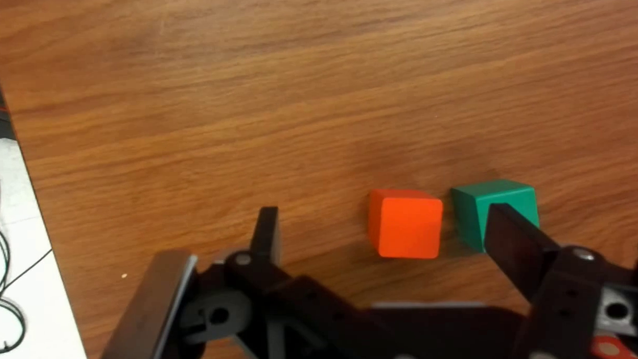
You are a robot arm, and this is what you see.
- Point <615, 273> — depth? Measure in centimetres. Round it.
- approx. 12 centimetres
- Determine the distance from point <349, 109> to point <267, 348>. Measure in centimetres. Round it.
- approx. 14 centimetres
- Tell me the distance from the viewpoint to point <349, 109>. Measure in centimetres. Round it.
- approx. 21 centimetres
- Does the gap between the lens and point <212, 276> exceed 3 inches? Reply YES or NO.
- YES
